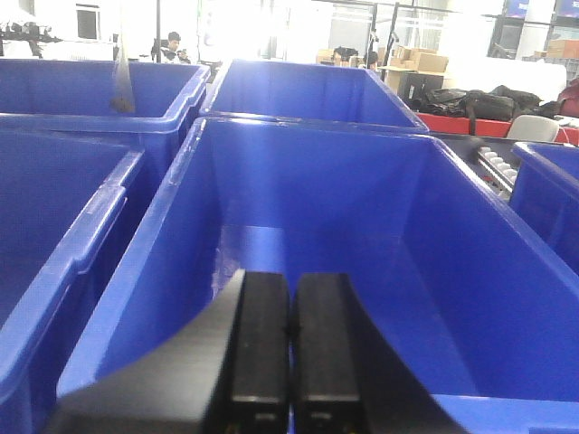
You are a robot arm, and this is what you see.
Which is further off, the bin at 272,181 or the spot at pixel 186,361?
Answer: bin at 272,181
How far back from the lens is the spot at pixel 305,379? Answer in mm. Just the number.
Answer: 76
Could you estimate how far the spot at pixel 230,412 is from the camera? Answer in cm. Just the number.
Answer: 7.5
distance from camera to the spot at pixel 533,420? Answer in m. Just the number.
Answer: 0.233
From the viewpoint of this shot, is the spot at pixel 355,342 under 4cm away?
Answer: no
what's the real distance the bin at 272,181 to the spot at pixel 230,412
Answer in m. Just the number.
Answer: 0.587
